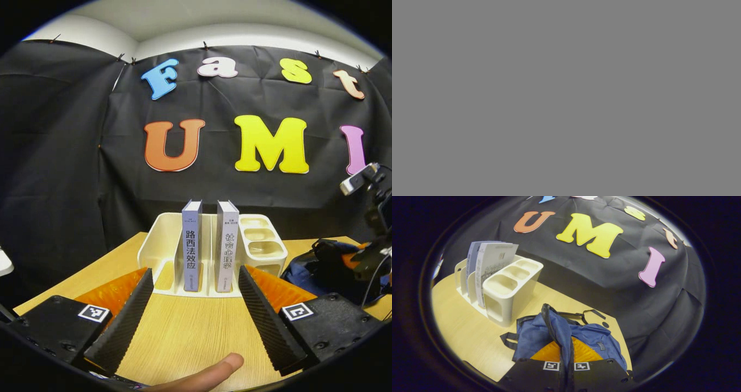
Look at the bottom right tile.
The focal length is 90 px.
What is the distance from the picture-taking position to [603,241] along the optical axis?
464mm

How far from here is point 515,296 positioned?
20.9 centimetres

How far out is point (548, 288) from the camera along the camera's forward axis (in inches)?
25.54

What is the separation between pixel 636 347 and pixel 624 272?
0.778 metres

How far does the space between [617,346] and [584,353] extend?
1.025ft

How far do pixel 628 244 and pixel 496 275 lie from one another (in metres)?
0.695

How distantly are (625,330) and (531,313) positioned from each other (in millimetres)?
727

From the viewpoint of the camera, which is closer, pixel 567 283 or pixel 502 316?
pixel 502 316

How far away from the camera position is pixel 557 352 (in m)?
0.090

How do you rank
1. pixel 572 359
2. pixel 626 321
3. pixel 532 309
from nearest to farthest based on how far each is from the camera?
pixel 572 359 → pixel 532 309 → pixel 626 321

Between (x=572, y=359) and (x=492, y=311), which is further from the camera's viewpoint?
(x=492, y=311)

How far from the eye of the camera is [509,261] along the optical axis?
32.8cm

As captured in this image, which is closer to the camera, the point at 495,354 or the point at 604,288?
the point at 495,354

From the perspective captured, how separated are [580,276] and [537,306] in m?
0.327

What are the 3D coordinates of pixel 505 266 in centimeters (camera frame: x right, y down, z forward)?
(-24.5, -13.5, 31.3)

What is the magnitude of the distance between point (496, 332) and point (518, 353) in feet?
0.400

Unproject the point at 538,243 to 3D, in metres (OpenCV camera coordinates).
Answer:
(-0.190, -0.407, 0.550)

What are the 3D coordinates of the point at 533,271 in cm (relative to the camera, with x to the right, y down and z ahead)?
(-11.2, -9.1, 30.9)

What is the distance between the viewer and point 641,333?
0.555 meters

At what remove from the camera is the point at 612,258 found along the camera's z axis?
1.594 ft

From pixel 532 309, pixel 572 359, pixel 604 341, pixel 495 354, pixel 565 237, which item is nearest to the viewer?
pixel 572 359

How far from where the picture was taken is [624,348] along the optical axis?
14.64 inches

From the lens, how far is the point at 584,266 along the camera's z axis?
549 mm
